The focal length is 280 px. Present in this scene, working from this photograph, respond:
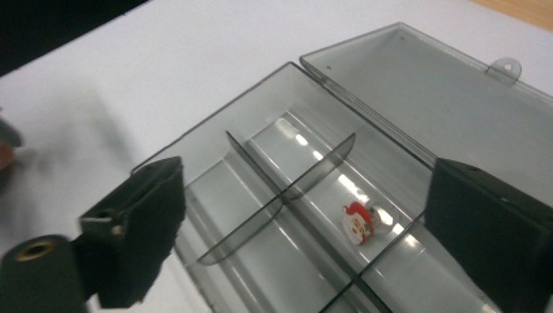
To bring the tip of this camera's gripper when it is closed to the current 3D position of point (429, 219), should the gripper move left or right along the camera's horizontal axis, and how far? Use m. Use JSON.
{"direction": "right", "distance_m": 0.040}

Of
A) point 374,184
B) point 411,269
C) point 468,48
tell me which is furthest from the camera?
point 468,48

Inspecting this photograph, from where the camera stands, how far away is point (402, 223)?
16.6 cm

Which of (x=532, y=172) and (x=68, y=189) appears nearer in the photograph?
(x=532, y=172)

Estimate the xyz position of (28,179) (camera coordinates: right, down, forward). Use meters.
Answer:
(-0.199, 0.019, 0.226)

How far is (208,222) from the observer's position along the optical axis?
0.612ft

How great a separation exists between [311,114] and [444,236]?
0.144m

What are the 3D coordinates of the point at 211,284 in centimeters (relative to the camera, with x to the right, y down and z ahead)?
(-3.8, 7.6, 16.7)

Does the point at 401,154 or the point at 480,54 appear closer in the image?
the point at 401,154

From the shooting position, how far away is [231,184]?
0.197 m

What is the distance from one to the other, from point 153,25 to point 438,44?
0.932 feet

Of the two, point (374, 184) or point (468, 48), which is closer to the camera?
point (374, 184)

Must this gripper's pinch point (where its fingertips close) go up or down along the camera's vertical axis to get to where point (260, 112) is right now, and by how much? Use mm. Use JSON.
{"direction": "up", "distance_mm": 37}

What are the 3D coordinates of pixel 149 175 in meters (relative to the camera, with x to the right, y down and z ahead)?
(-0.034, 0.005, 0.077)

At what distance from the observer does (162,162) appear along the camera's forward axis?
8.6cm

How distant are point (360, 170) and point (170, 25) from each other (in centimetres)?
25.5

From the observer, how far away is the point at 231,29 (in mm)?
286

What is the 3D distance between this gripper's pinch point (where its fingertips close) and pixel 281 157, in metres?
0.090

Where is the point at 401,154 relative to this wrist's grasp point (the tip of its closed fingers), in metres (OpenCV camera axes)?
(0.061, -0.008, 0.045)

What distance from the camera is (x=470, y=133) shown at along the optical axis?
0.190 m

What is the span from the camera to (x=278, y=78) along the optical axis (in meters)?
0.189

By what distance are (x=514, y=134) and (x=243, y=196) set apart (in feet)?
0.603

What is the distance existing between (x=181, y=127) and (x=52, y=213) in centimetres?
11.2

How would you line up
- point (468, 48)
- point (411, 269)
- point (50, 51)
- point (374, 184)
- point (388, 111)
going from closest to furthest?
point (411, 269)
point (374, 184)
point (388, 111)
point (468, 48)
point (50, 51)

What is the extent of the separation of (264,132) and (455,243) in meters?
0.155

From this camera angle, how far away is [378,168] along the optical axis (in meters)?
0.181

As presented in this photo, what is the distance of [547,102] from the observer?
0.635 ft
